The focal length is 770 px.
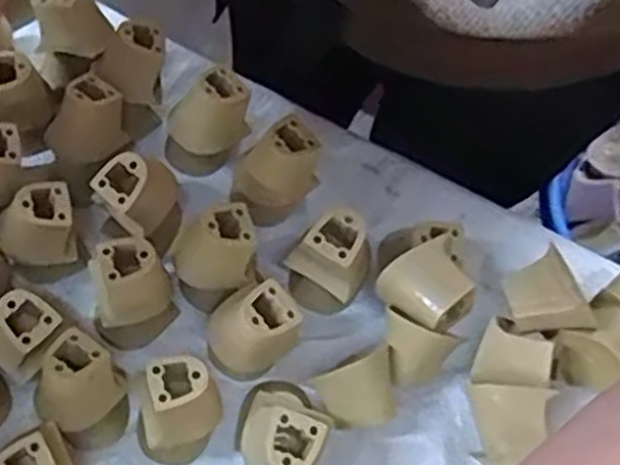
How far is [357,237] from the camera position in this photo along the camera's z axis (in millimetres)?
435

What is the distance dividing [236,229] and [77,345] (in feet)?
0.360

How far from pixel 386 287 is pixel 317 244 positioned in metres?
0.049

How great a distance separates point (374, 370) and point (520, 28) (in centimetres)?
20.0

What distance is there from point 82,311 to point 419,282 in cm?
20.3

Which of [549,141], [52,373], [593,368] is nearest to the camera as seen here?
[52,373]

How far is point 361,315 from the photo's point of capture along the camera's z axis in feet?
1.602

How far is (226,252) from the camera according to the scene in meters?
0.429

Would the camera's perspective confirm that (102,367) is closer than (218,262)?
Yes

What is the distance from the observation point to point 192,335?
0.466 metres

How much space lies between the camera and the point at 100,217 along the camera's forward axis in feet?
1.593

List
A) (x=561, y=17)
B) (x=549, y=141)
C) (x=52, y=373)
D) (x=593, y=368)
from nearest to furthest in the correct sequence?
(x=561, y=17)
(x=52, y=373)
(x=593, y=368)
(x=549, y=141)

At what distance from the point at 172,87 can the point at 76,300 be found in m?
0.167

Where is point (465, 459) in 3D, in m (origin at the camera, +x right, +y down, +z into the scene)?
(0.088, 0.132, 0.462)

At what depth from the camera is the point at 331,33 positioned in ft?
1.703

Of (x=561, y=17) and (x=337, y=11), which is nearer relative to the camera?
(x=561, y=17)

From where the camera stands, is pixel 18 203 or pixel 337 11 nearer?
pixel 18 203

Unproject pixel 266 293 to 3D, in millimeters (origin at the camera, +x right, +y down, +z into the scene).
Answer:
(-24, 33, 412)

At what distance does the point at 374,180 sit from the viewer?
527 millimetres

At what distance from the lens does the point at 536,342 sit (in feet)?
1.483

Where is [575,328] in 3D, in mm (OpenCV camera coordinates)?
(142, 53, 453)

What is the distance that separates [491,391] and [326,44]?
9.69 inches

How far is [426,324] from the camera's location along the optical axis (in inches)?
17.36
